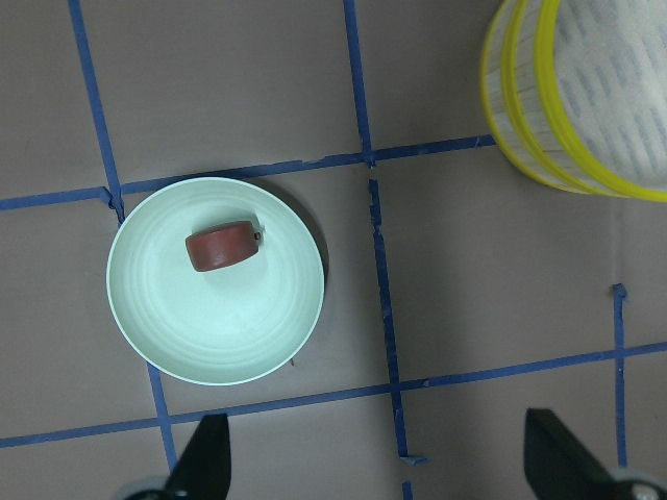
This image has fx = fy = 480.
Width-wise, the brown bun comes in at 1.4 inches.
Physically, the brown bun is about 2.6 inches in length.
